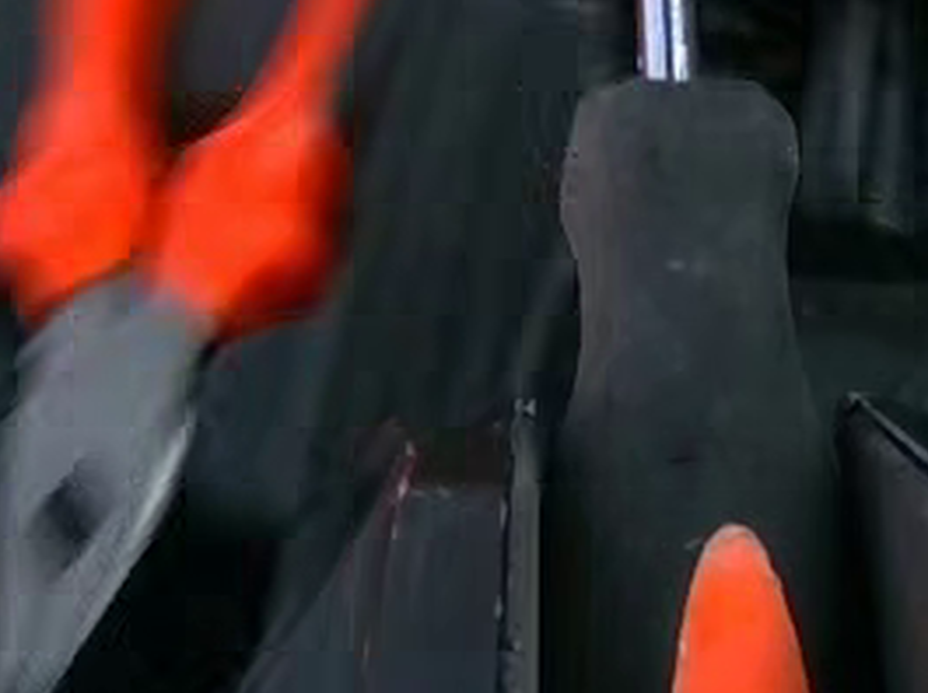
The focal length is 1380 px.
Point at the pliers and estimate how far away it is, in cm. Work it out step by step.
Pixel: (138, 257)
Opposite edges: (6, 181), (328, 280)
Size in pixels = sqrt((328 - 6)**2 + (280 - 181)**2) = 337 px
Actual size ~ 3.9 cm
Depth = focal length * actual size / size in pixels = 1380 * 3.9 / 337 = 16.0 cm
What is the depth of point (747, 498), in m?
0.083
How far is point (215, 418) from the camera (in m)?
0.143
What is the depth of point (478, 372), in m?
0.147
